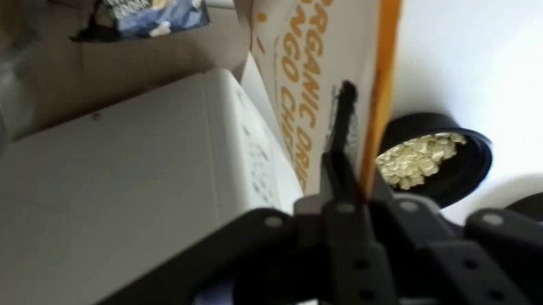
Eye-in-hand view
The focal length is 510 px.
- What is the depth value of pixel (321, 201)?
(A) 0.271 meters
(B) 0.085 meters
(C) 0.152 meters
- (C)
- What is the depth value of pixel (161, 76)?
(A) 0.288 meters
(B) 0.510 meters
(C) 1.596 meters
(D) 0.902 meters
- (B)
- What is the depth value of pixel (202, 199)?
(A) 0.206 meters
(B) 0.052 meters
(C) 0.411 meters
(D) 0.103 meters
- (C)
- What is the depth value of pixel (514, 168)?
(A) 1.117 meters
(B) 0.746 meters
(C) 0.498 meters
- (B)
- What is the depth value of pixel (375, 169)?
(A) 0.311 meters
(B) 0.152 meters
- (B)
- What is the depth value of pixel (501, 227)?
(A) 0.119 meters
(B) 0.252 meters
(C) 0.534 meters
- (A)
